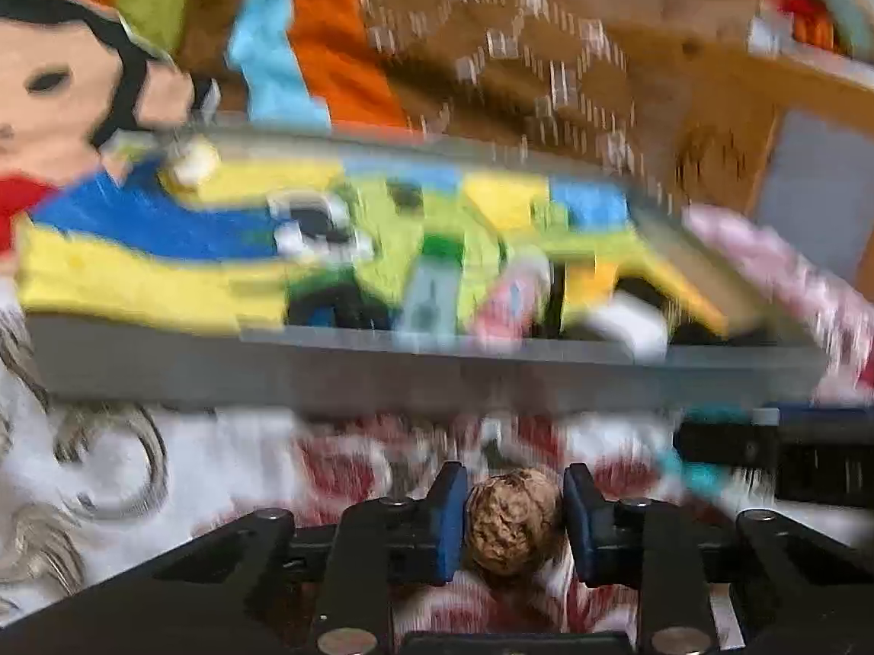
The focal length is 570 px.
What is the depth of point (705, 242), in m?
0.37
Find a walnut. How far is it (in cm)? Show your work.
Location: (510, 509)
Opposite edges: (513, 471), (513, 575)
Size in the image = 575 - 471 = 104 px
Physical size ≈ 2.7 cm
Depth = focal length × physical size / size in the image = 570 × 2.7 / 104 = 14.8 cm
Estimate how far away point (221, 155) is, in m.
0.34
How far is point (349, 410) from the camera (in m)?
0.20
